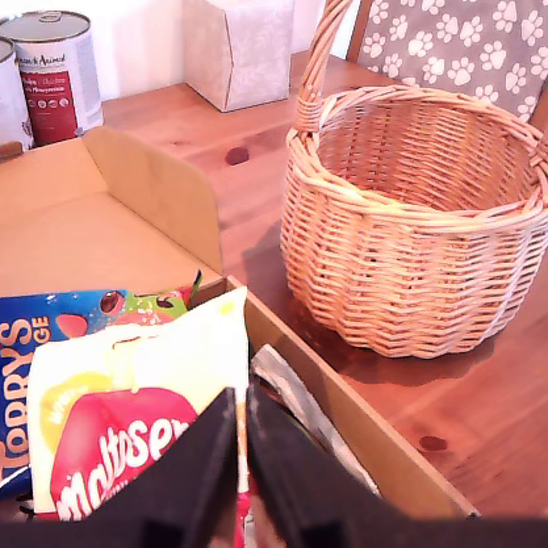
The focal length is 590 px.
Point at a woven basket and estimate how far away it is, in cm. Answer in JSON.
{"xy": [431, 262], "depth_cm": 35.8}
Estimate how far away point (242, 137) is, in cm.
68.6
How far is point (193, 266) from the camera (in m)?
0.405
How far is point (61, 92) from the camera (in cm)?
63.1
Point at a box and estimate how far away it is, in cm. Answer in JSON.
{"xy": [235, 38], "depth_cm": 68.4}
